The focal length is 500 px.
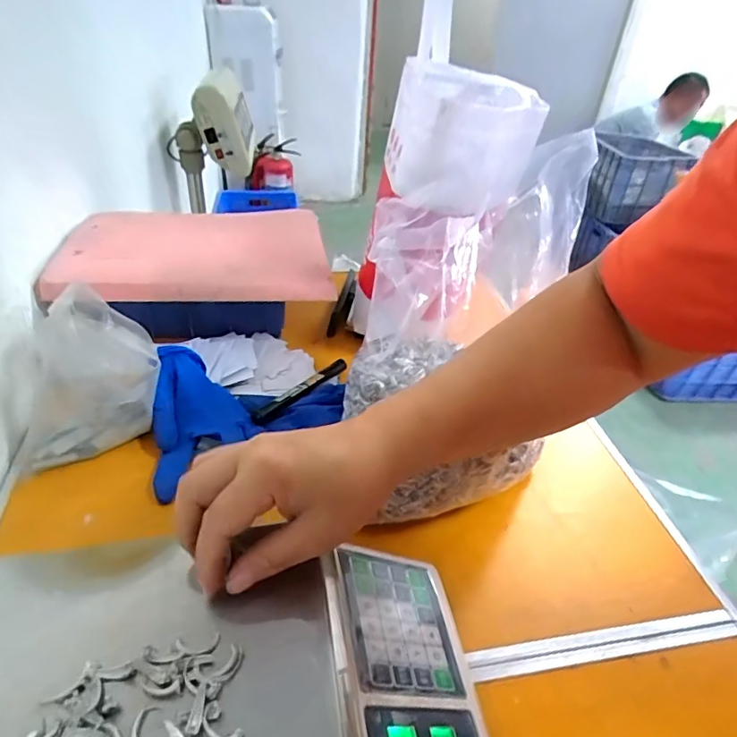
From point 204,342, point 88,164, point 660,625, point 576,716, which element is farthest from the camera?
point 88,164

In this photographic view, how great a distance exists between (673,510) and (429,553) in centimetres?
70.2

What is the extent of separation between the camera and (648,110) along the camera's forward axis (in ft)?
6.672

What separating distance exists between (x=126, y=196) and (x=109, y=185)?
0.233 feet

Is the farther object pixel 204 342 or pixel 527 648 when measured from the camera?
pixel 204 342

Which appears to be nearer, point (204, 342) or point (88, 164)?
point (204, 342)

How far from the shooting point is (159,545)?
295mm

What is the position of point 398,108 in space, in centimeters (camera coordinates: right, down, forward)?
(3.2, -28.1, 54.3)

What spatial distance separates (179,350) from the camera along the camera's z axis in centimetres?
52.1

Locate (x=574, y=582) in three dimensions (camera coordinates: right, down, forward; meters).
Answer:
(0.175, 0.182, 0.427)

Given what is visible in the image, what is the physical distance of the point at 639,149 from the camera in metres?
2.039

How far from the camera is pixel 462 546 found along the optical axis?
1.448 feet

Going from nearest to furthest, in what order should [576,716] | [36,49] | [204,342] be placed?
[576,716] → [204,342] → [36,49]

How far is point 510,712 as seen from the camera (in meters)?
0.342

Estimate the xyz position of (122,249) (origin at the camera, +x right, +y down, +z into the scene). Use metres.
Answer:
(-0.297, -0.144, 0.606)

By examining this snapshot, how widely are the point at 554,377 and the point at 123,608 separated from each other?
0.274 metres

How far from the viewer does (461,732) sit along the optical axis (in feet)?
0.973

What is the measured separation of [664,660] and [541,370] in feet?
0.844

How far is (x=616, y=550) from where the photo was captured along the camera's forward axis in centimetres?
45.9

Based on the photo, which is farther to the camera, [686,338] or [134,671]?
[686,338]

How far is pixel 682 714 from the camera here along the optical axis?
35.1 cm

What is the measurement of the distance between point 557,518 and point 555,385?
0.783ft

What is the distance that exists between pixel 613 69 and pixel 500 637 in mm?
2396
